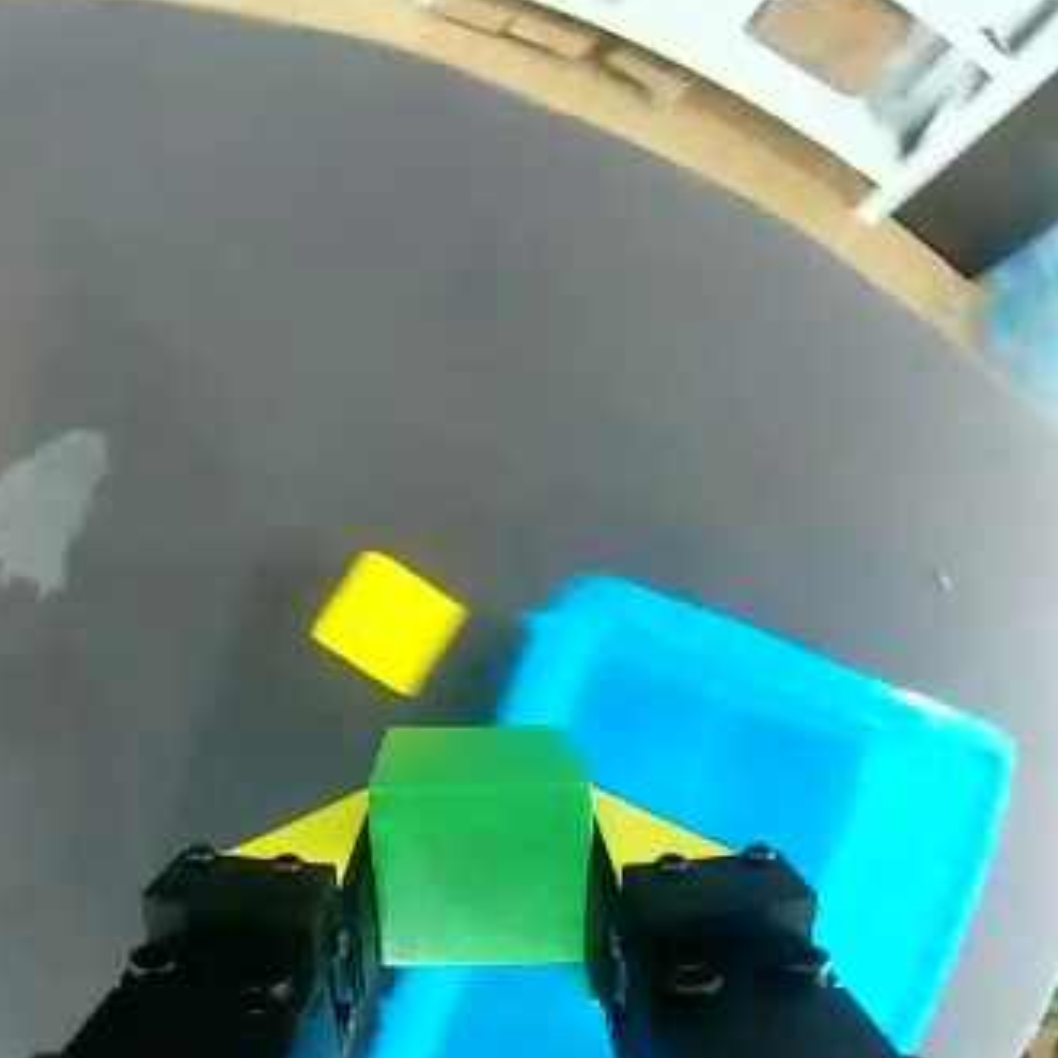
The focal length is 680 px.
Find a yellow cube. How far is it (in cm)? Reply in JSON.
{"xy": [389, 623], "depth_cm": 18.2}
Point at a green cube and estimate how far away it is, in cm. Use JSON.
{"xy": [479, 809], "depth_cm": 9.4}
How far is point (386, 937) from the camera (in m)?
0.092
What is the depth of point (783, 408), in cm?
25.0
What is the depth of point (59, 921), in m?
0.174
